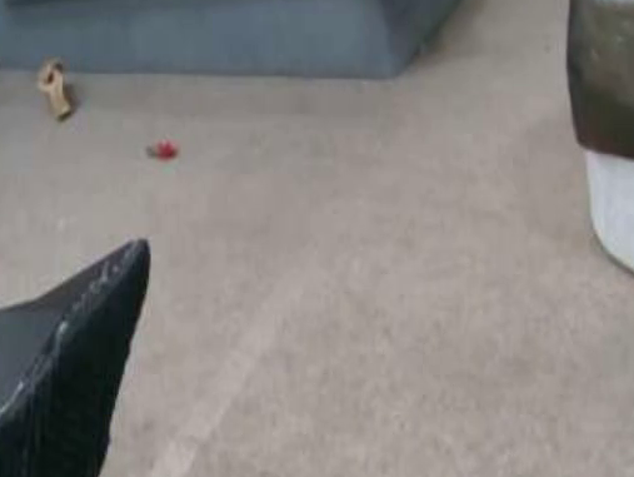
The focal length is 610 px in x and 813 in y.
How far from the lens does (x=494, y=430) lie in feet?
1.954

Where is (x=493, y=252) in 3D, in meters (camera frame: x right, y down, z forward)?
(0.223, 0.014, 0.771)

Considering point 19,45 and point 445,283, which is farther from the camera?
point 19,45

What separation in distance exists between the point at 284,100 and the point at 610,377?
77.8 centimetres

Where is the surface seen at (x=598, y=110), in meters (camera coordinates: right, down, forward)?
(0.282, -0.095, 0.613)

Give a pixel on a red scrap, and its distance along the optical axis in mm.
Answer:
(163, 150), 1201 mm

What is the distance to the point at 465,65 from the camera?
1111 mm

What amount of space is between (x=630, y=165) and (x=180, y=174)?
769mm

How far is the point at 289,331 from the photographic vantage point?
77.4 centimetres

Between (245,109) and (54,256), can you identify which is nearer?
(54,256)

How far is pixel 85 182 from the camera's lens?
1.243 meters

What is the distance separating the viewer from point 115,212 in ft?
3.671

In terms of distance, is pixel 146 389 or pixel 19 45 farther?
pixel 19 45

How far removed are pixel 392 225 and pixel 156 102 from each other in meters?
0.745

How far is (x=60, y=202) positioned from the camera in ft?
3.996

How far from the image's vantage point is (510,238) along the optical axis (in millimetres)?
776

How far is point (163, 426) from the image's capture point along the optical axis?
724 millimetres

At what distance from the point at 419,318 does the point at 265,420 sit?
200 mm
